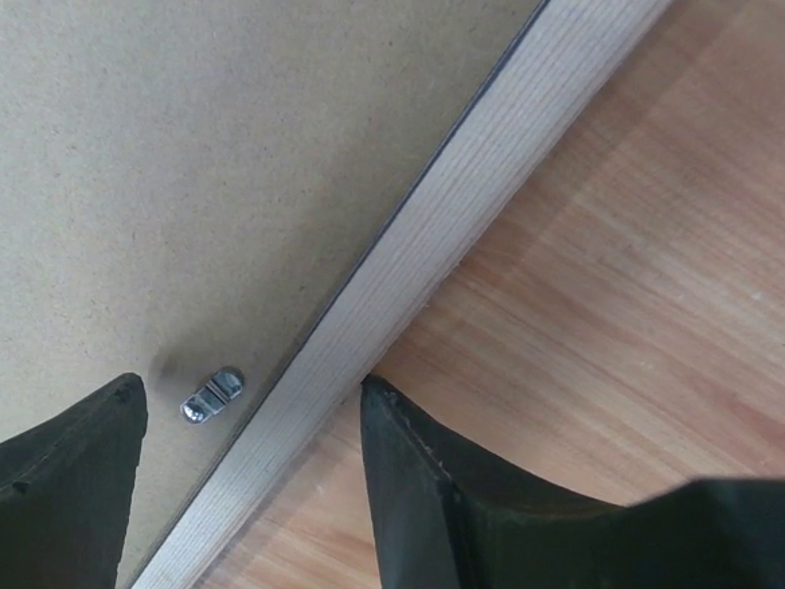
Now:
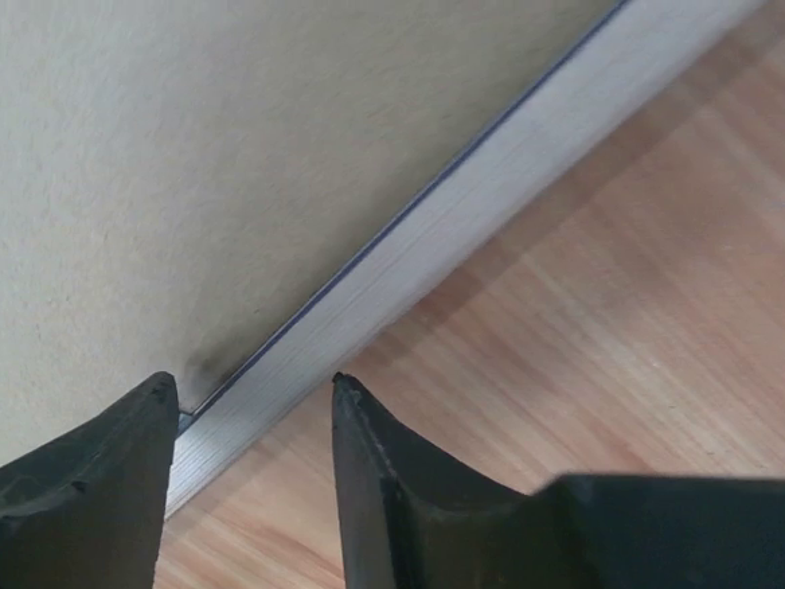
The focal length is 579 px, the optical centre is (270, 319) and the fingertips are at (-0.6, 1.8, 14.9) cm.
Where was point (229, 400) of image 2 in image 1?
[280, 394]
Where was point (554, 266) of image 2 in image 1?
[612, 201]
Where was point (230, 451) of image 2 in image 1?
[288, 452]
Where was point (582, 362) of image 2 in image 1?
[662, 306]
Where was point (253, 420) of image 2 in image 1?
[306, 417]
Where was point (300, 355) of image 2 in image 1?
[340, 343]
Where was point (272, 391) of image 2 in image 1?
[319, 385]
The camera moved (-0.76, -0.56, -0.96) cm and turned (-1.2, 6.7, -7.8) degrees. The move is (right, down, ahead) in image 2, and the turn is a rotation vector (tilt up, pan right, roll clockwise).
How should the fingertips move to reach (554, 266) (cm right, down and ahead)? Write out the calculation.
Match in image 1: (612, 201)
Lens distortion: small
With the camera's turn undone = (612, 201) rotated by (1.2, -6.7, 7.8) degrees = (540, 236)
Disparity in y = 236 - 266 = -30 px
Pixels from centre = 236 - 319 = -83 px
Depth = (focal length * move down - pixels from centre * move ahead) / disparity = (579 * (-0.56) - (-83) * (-0.96)) / (-30) = (-324.24 - 79.68) / (-30) = -403.92 / (-30) = 13.5 cm
Right of the camera = (x - centre x) * depth / focal length = (554 - 270) * 13.5 / 579 = 6.6 cm
Down from the camera = (y - centre y) * depth / focal length = (266 - 319) * 13.5 / 579 = -1.2 cm
From the fingertips = (right, down, depth) - fingertips = (6.6, -1.2, 13.5) - (-0.6, 1.8, 14.9) = (7.2, -3.0, -1.4) cm
Would the fingertips close on that exact spot? no
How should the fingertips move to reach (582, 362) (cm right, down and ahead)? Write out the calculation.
Match in image 1: (662, 306)
Lens distortion: small
With the camera's turn undone = (662, 306) rotated by (1.2, -6.7, 7.8) degrees = (569, 341)
Disparity in y = 341 - 362 = -21 px
Pixels from centre = 341 - 319 = 22 px
Depth = (focal length * move down - pixels from centre * move ahead) / disparity = (579 * (-0.56) - 22 * (-0.96)) / (-21) = (-324.24 - (-21.12)) / (-21) = -303.12 / (-21) = 14.4 cm
Right of the camera = (x - centre x) * depth / focal length = (582 - 270) * 14.4 / 579 = 7.8 cm
Down from the camera = (y - centre y) * depth / focal length = (362 - 319) * 14.4 / 579 = 1.1 cm
From the fingertips = (right, down, depth) - fingertips = (7.8, 1.1, 14.4) - (-0.6, 1.8, 14.9) = (8.4, -0.7, -0.5) cm
Would the fingertips close on that exact spot? no
